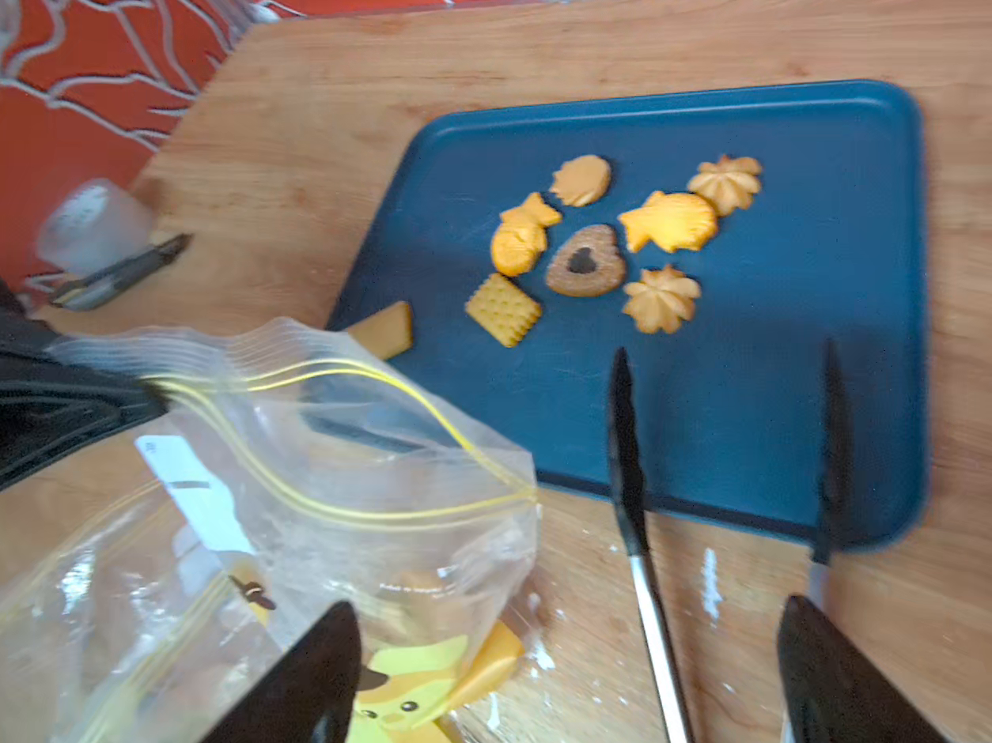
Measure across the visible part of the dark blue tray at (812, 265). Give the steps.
Real size ≈ 39.1 cm
Edges: (331, 320), (925, 313)
Apparent size = √((925 − 331)² + (320 − 313)²) = 594 px
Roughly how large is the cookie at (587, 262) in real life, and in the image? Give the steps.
Real size ≈ 4.9 cm
Edges: (546, 276), (617, 253)
Apparent size = √((617 − 546)² + (276 − 253)²) = 75 px
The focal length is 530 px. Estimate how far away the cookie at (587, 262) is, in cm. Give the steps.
Distance from the camera = focal length × real size ÷ apparent size = 530 × 4.9 ÷ 75 = 34.6 cm
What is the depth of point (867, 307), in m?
0.285
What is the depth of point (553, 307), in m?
0.350
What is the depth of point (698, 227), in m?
0.324
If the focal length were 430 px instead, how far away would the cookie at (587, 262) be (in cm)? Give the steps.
Distance from the camera = focal length × real size ÷ apparent size = 430 × 4.9 ÷ 75 = 28.1 cm
